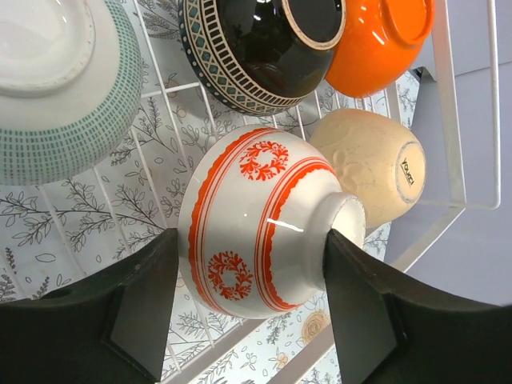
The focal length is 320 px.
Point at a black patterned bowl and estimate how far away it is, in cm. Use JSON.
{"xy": [260, 54], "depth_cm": 17.4}
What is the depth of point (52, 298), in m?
0.07
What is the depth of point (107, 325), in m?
0.07
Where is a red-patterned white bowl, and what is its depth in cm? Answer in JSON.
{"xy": [264, 200], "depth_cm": 13.3}
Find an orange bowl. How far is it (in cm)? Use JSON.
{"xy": [386, 32], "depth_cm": 22.9}
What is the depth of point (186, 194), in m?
0.14
